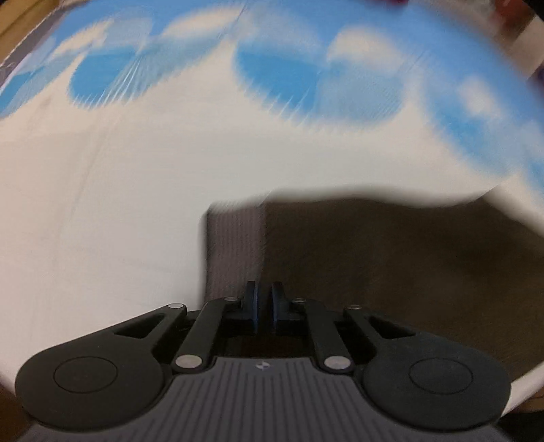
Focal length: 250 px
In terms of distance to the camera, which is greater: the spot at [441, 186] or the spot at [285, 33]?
The spot at [285, 33] is further.
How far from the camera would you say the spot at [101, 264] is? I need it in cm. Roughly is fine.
It's about 18 cm away.
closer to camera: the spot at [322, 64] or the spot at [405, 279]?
The nearer one is the spot at [405, 279].
